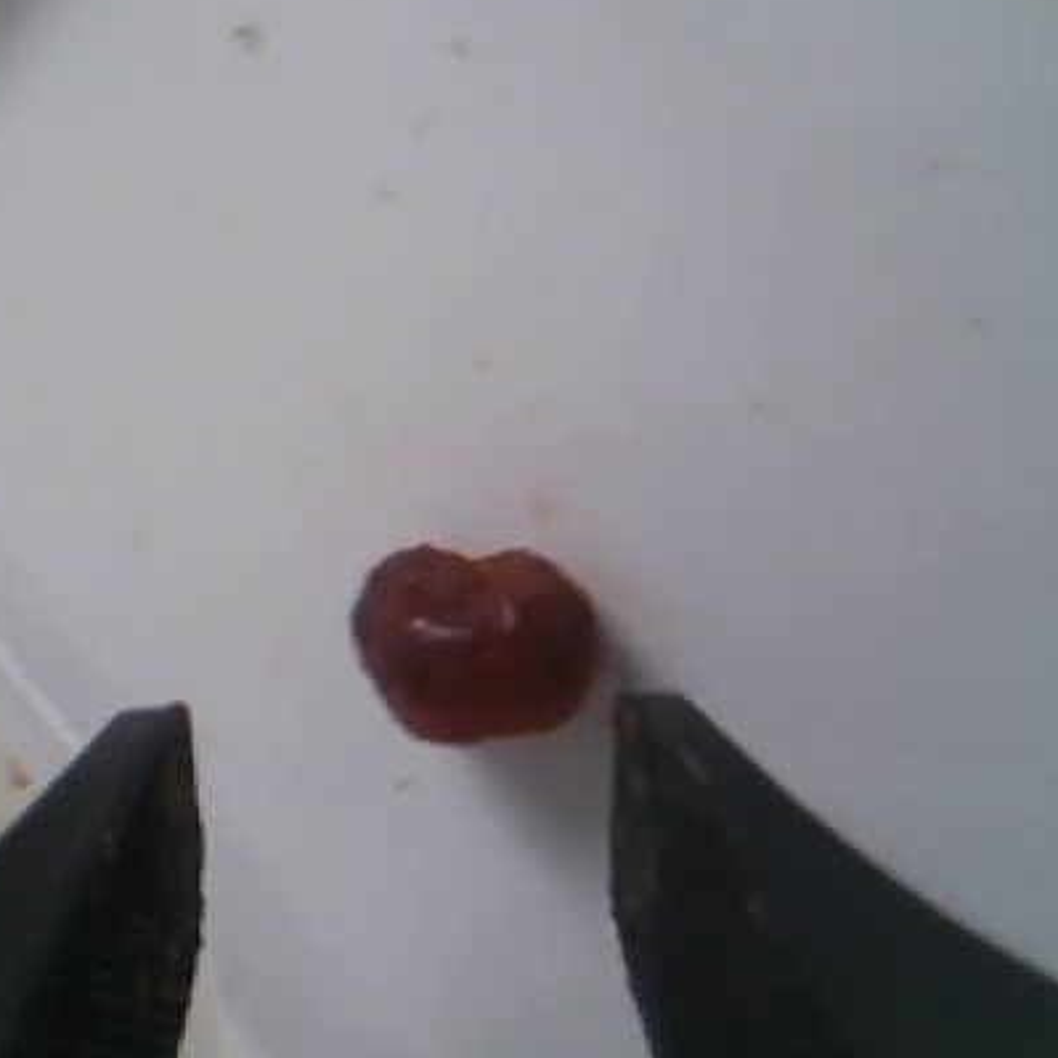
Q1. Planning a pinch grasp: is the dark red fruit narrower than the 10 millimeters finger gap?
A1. no

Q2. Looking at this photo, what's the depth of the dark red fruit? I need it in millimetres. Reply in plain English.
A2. The dark red fruit has a depth from the camera of 126 millimeters.

